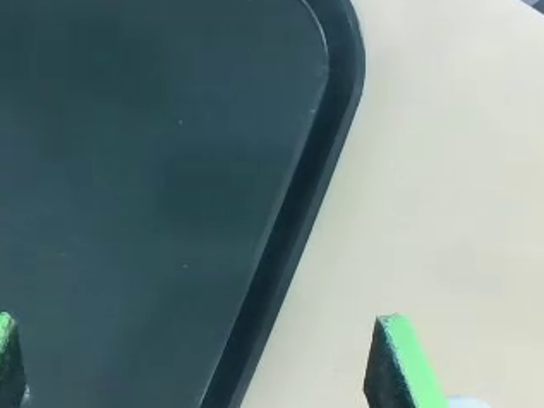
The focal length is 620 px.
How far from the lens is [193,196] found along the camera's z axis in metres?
0.268

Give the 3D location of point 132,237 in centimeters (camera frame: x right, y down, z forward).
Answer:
(-6.0, 1.5, 26.4)

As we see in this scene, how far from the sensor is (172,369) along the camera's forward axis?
0.877ft

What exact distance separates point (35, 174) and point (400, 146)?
16.8cm

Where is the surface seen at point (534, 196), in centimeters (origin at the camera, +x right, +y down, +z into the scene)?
(13.7, -0.3, 30.3)

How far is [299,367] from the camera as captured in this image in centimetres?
28.3

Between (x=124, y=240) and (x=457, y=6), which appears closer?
(x=124, y=240)

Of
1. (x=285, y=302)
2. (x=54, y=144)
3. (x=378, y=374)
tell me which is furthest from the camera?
(x=285, y=302)

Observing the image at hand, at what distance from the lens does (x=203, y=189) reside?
26.9 centimetres

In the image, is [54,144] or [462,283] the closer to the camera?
[54,144]

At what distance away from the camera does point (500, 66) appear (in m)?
0.298

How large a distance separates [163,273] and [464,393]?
16.4 centimetres

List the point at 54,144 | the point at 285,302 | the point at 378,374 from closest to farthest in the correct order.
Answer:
1. the point at 378,374
2. the point at 54,144
3. the point at 285,302

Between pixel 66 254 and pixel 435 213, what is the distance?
6.78 inches

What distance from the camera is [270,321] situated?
264mm

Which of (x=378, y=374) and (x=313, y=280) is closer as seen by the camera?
(x=378, y=374)

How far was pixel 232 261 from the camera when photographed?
27.1 cm

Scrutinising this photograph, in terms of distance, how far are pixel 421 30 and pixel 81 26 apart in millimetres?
161

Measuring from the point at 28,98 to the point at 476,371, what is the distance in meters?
0.254

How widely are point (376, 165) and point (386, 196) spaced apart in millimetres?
15

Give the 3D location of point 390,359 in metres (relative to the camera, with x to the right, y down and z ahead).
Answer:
(0.025, 0.032, 0.123)

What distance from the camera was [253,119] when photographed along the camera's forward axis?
0.272 meters

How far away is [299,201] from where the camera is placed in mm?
270
